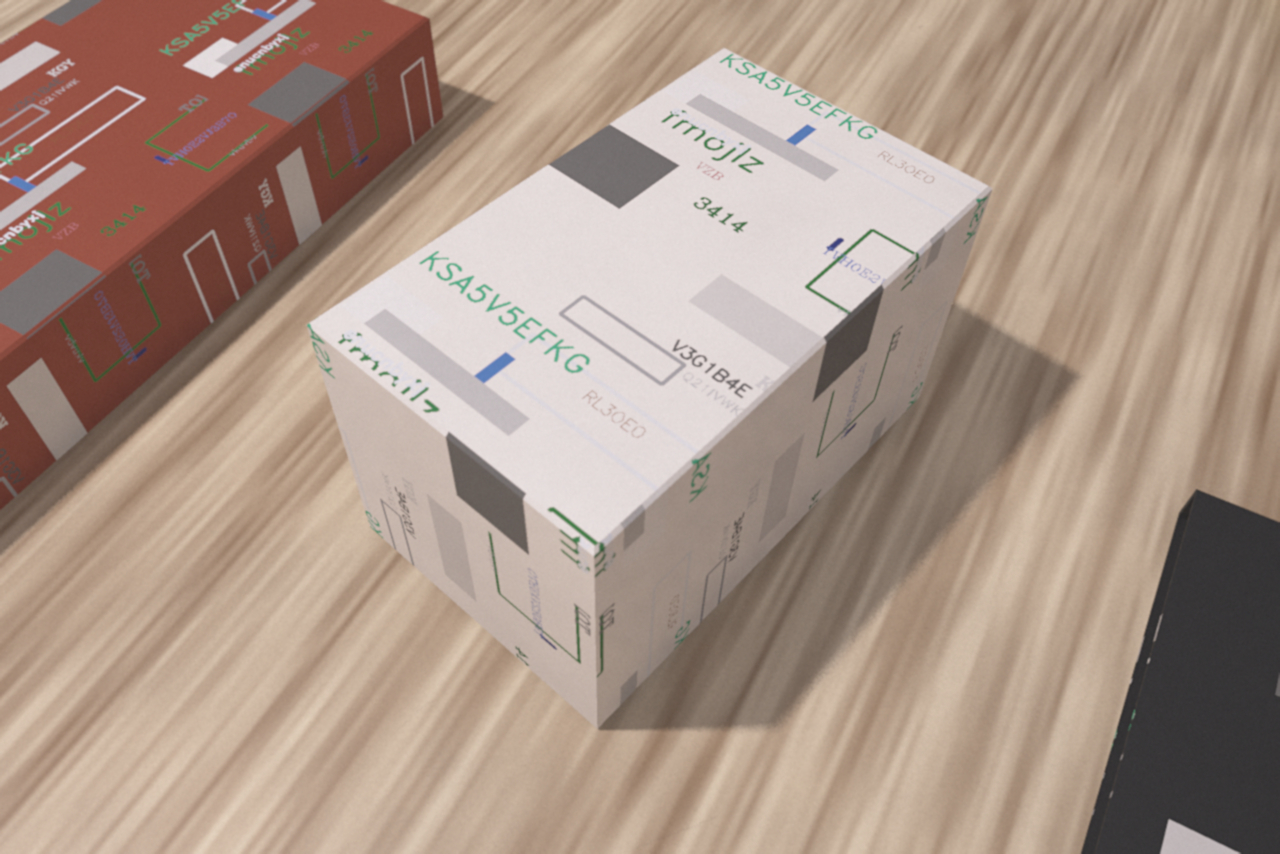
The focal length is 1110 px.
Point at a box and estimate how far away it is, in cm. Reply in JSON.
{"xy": [646, 365], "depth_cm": 19.0}
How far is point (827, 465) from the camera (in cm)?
24.3
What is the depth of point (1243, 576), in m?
0.233
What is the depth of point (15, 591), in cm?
23.6
